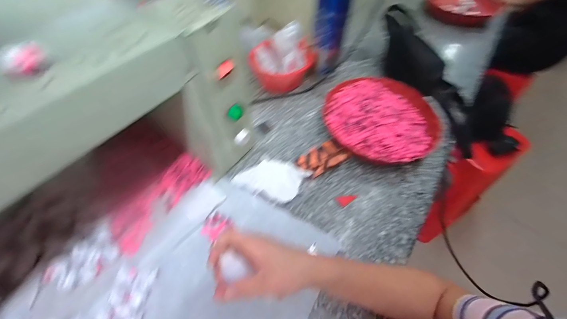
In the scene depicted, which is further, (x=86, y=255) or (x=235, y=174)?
(x=235, y=174)

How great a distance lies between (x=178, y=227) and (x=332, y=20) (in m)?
0.526

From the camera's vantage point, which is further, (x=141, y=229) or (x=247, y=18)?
(x=247, y=18)

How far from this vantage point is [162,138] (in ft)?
1.595

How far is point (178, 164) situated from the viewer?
47.5 cm

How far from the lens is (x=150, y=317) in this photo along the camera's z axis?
1.167 feet

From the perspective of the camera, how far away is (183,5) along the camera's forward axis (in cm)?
29.9

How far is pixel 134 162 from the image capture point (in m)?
0.471

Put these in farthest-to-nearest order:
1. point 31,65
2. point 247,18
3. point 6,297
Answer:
point 247,18
point 6,297
point 31,65

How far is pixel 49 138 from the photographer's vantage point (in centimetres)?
21.0

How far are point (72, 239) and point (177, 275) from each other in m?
0.178

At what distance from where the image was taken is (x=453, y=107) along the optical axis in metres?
0.603

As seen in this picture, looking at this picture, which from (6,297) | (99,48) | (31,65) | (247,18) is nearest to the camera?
(31,65)

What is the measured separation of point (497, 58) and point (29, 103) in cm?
162.2

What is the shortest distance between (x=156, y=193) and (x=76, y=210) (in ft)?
0.426

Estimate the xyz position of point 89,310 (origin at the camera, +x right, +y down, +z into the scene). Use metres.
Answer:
(-0.273, 0.213, 0.354)

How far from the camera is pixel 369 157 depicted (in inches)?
19.78

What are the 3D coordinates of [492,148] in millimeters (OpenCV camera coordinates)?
(699, -37, 840)

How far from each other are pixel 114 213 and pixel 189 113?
23.4 centimetres

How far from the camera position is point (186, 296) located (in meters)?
0.379

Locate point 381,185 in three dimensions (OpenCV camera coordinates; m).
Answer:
(0.195, 0.052, 0.498)

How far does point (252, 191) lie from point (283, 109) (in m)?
0.235

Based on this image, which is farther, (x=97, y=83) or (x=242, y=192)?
(x=242, y=192)
